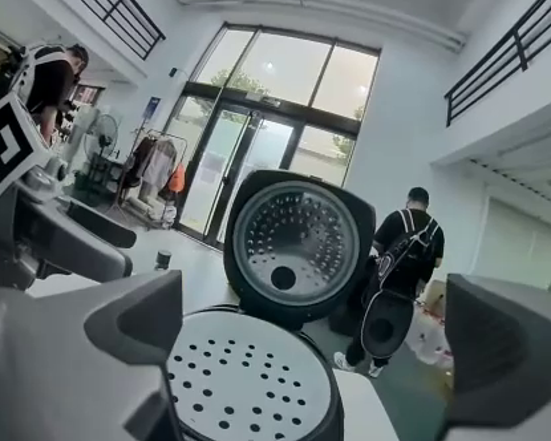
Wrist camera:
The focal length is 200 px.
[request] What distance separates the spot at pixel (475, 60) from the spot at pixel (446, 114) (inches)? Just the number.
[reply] 38.8
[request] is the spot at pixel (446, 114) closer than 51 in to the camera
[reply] no
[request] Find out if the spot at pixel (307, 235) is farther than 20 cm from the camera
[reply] yes
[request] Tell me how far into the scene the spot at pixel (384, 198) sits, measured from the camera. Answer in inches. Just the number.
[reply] 99.5
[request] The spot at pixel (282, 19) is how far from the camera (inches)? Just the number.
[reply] 108.4
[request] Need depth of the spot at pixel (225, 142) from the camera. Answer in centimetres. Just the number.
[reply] 330.0
